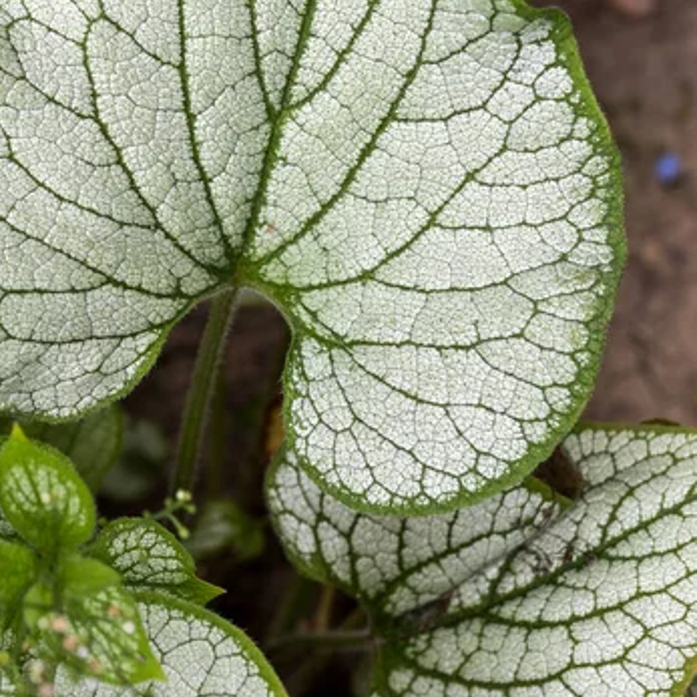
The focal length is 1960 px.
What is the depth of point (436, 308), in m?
0.284
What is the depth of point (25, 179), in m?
0.283
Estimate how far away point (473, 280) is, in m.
0.282
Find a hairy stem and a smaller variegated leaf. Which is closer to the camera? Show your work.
Hairy stem: pixel (201, 390), depth ≈ 31.4 cm
Smaller variegated leaf: pixel (93, 633), depth ≈ 26.5 cm
Depths: 26.5 < 31.4
Closer: smaller variegated leaf
